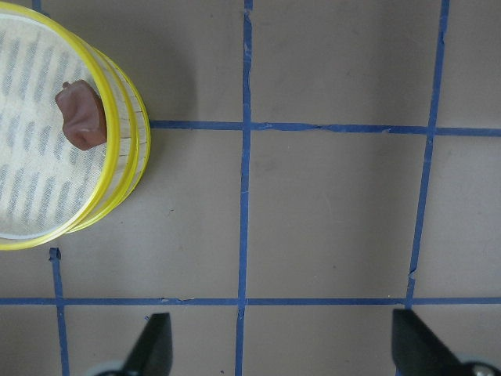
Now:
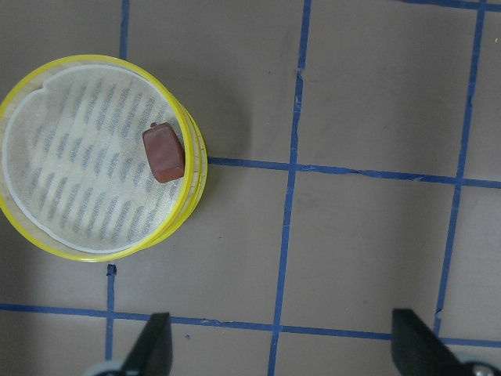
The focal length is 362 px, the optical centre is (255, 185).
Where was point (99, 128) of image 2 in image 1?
[7, 92]
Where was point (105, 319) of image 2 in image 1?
[55, 306]
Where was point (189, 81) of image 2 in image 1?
[119, 31]
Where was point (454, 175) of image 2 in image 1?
[426, 124]
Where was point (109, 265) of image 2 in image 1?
[51, 249]
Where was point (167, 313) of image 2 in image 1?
[123, 295]
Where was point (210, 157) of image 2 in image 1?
[151, 120]
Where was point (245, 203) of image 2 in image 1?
[197, 170]
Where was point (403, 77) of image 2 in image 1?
[366, 15]
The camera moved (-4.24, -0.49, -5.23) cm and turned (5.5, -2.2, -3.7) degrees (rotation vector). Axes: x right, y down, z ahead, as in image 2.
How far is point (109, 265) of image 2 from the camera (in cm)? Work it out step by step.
Match in image 1: (51, 249)
Lens distortion: small
With the camera's turn undone = (51, 249) rotated by (-5.5, 2.2, 3.7) degrees = (60, 271)
Shift in x = 60 - 109 = -49 px
Pixels from centre = 60 - 255 = -195 px
Depth = (focal length · move right - pixels from centre · move ahead) / shift = (362 · (-4.24) - (-195) · (-5.23)) / (-49) = (-1534.88 - 1019.85) / (-49) = -2554.73 / (-49) = 52.1 cm
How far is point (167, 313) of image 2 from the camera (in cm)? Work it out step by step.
Match in image 1: (123, 295)
Lens distortion: small
With the camera's turn undone = (123, 295) rotated by (-5.5, 2.2, 3.7) degrees = (126, 324)
Shift in x = 126 - 167 = -41 px
Pixels from centre = 126 - 255 = -129 px
Depth = (focal length · move right - pixels from centre · move ahead) / shift = (362 · (-4.24) - (-129) · (-5.23)) / (-41) = (-1534.88 - 674.67) / (-41) = -2209.55 / (-41) = 53.9 cm
